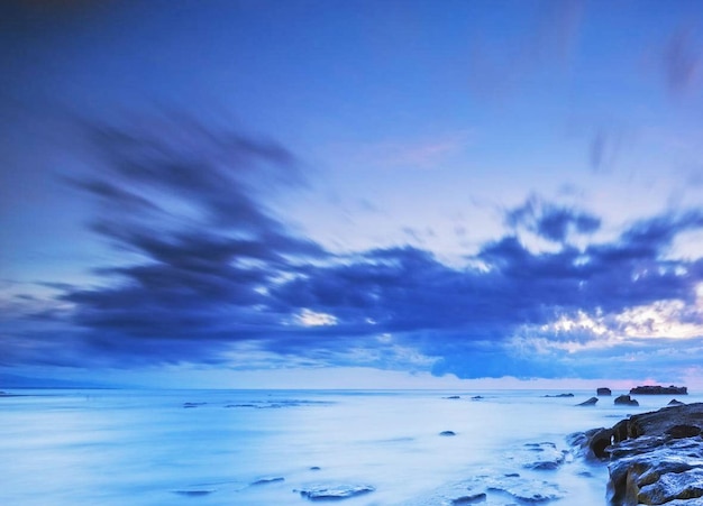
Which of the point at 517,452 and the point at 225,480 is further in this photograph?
the point at 517,452

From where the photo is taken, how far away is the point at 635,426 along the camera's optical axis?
22594 mm

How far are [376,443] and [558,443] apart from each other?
12823 mm

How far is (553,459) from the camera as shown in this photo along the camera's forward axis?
24.0 metres

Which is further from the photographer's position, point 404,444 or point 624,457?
point 404,444

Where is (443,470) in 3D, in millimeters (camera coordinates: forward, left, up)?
(24750, -4574, -10888)

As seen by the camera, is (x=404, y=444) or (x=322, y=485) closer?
(x=322, y=485)

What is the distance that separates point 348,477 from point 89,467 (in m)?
16.3

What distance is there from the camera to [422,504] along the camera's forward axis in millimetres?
16938

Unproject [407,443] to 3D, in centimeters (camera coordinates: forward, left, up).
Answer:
(3669, -412, -1414)

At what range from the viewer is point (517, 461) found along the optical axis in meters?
25.1

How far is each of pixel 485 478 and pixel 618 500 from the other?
7273 mm

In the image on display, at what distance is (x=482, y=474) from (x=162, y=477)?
52.6ft

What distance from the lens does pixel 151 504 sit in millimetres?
19797

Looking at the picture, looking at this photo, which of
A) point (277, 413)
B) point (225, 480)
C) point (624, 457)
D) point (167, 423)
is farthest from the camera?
point (277, 413)

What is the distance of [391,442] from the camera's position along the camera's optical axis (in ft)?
124

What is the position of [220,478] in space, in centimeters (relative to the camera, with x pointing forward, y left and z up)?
(2447, 646, -1115)

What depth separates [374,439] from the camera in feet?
133

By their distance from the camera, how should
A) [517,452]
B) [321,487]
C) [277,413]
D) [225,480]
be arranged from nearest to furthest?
[321,487]
[225,480]
[517,452]
[277,413]

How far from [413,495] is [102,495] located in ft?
44.9

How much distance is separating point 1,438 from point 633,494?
5094cm

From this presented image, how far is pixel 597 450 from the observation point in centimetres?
2478

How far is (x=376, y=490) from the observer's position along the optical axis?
19969 millimetres
